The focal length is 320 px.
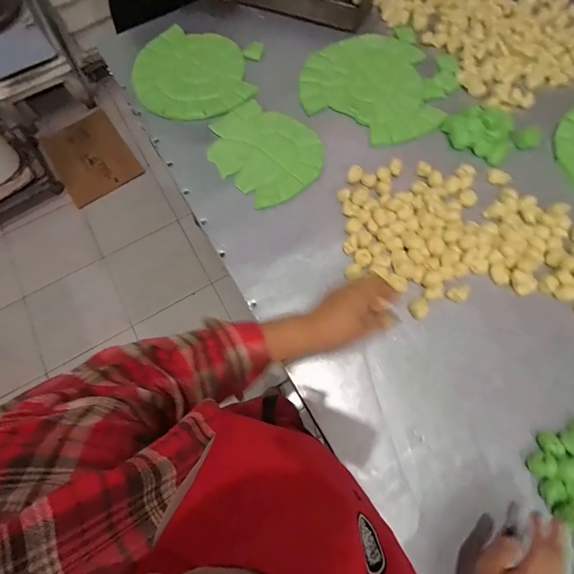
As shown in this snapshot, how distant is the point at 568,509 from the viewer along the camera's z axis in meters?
0.439

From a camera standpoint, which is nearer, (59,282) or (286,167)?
(286,167)

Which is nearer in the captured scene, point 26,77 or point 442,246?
point 442,246

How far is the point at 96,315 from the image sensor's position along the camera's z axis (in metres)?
1.655

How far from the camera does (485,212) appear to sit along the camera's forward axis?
23.83 inches

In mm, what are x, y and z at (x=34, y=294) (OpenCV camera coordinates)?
(-1221, 36, 1565)

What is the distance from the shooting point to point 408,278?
559 millimetres

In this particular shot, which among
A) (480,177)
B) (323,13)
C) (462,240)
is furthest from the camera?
(323,13)

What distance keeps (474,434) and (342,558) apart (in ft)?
1.275

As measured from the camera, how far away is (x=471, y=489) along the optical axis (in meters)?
0.461

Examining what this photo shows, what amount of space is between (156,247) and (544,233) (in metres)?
1.553

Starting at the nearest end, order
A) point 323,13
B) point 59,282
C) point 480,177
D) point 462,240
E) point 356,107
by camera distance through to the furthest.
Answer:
point 462,240
point 480,177
point 356,107
point 323,13
point 59,282

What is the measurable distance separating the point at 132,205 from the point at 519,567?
1.796 metres

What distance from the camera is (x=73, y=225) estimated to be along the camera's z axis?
167.6 centimetres

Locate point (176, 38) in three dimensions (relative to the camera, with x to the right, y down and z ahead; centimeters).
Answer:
(-27.3, -61.8, 80.2)

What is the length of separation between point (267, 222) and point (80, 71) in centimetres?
226.1

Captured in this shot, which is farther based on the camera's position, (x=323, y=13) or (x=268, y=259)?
(x=323, y=13)

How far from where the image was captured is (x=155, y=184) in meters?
1.707

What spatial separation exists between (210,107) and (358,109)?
0.330m

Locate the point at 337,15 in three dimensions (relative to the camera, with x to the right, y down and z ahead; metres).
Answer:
(0.129, -0.691, 0.823)

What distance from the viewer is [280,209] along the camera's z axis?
0.641m

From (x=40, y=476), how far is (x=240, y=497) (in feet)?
0.370

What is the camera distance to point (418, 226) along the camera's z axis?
593 mm
